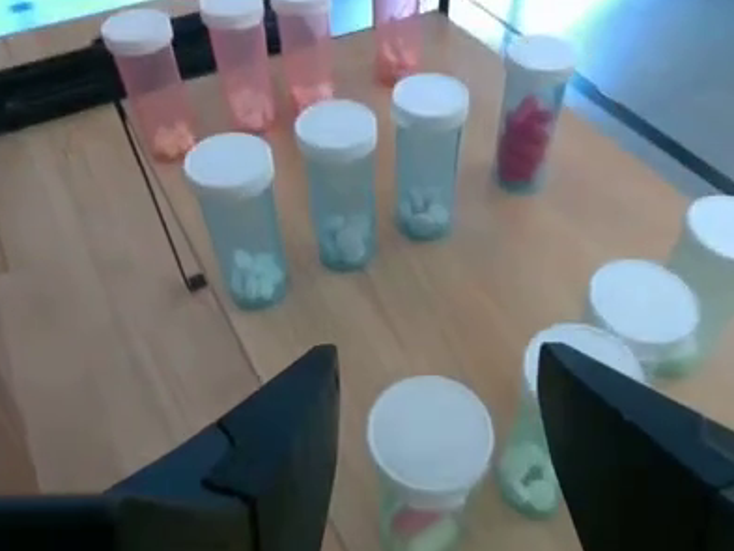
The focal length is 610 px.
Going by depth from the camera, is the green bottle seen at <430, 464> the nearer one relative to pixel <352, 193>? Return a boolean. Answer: true
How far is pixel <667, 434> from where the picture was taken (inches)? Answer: 3
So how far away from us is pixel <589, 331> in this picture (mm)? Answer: 141
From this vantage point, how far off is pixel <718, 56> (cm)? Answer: 215
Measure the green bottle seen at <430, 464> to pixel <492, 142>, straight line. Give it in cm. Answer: 20
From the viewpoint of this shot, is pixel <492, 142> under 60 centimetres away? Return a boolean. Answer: true
